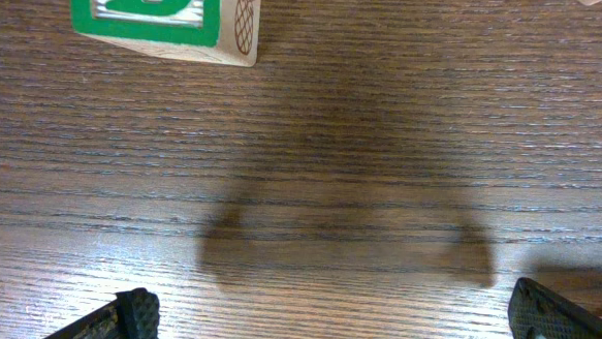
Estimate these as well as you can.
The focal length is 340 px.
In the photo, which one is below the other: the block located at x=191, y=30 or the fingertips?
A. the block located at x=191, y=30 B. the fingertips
B
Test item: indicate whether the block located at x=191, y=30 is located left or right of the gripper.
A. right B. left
B
